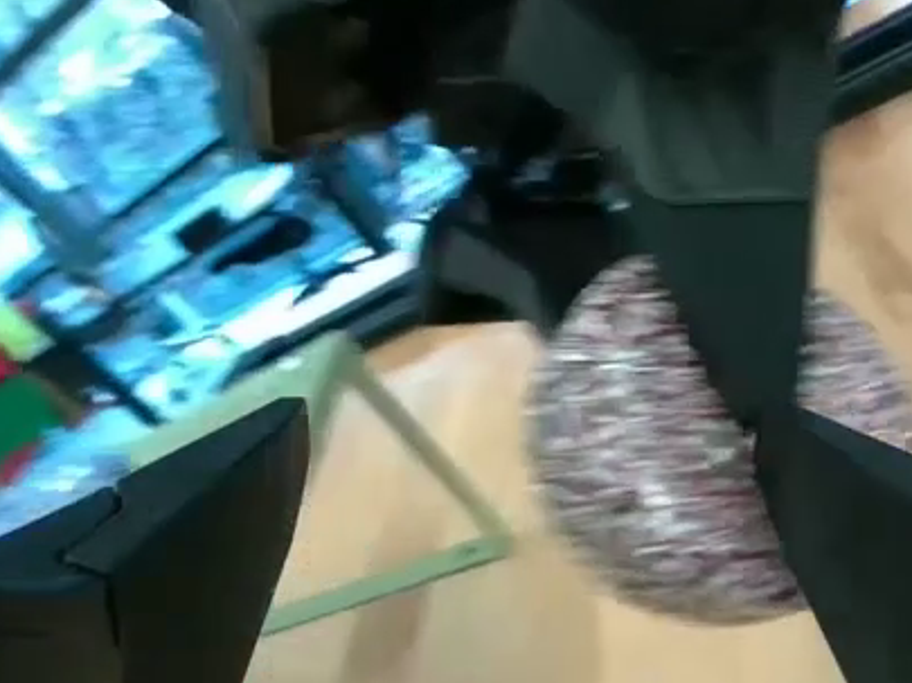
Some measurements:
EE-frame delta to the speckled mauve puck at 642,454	1.7cm to the right, then 0.3cm down, then 0.2cm back
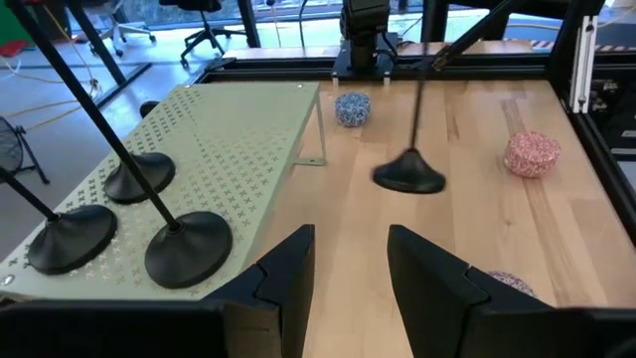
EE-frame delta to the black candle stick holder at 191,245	10.8cm to the left, then 7.2cm down, then 11.4cm forward
